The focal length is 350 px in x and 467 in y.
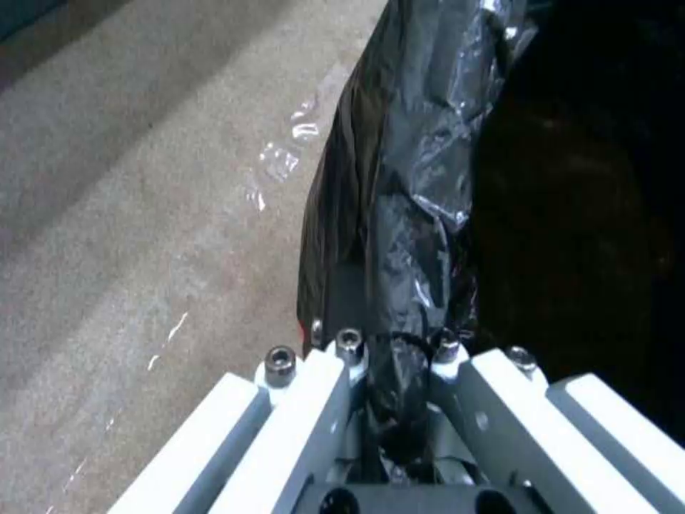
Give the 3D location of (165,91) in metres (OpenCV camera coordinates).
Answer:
(-0.258, -0.181, 0.510)

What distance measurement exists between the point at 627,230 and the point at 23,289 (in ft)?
1.864

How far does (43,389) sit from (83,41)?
352 mm

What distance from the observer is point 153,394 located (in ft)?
1.359

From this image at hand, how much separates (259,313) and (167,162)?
0.206 meters

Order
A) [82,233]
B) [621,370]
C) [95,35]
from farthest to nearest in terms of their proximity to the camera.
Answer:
1. [95,35]
2. [82,233]
3. [621,370]

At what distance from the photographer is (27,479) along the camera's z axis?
1.160 ft

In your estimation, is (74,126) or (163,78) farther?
(163,78)

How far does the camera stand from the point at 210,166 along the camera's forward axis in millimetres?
510

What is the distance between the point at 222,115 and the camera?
0.537 meters

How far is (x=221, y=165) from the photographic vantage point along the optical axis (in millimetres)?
518

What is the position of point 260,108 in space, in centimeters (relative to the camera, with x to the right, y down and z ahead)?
(-13.1, -18.1, 56.7)

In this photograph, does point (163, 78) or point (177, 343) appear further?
point (163, 78)

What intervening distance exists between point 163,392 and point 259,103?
355 millimetres

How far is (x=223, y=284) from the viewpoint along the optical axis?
0.478 m

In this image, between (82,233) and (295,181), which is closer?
(82,233)

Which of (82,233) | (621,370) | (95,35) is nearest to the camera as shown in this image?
(621,370)

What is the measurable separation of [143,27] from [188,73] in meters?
0.081

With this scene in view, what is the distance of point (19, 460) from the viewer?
0.355m

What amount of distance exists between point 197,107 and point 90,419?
341 mm

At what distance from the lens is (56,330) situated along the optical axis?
1.285ft

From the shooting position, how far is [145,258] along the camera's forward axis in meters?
0.447

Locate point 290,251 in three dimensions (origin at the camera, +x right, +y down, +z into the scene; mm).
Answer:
(-76, -5, 528)
